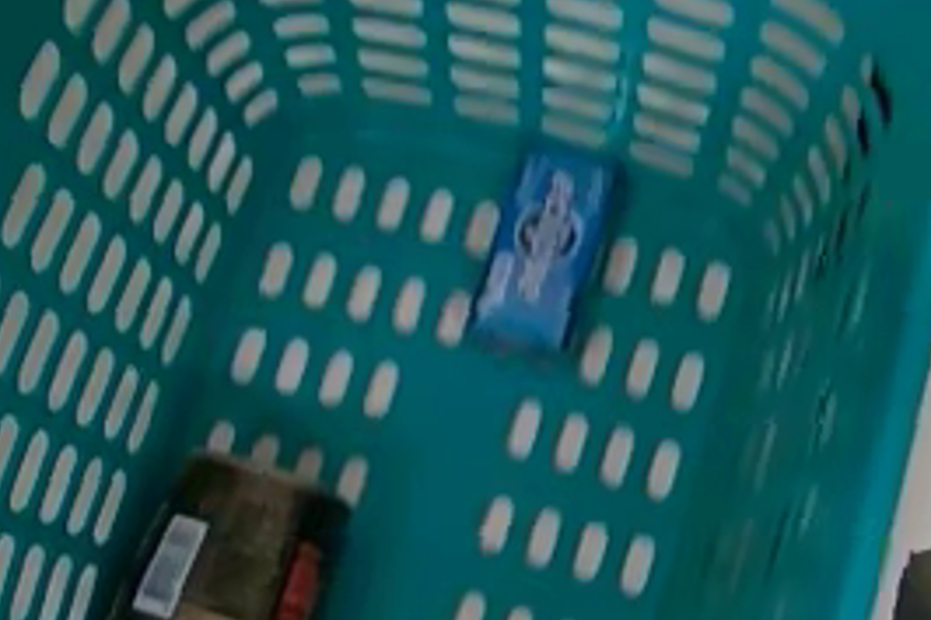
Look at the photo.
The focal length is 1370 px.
Measure the small blue package near <551, 225> for me, longest side. (in inches) Round it.
=> 3 in
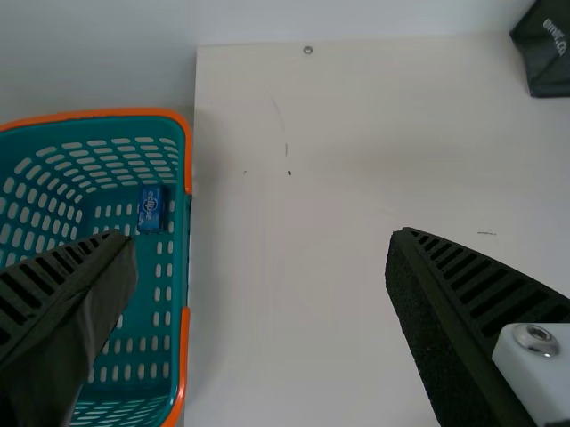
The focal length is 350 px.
Measure the blue pack near <151, 200> for me, longest side. (in inches) Round it.
=> 3 in
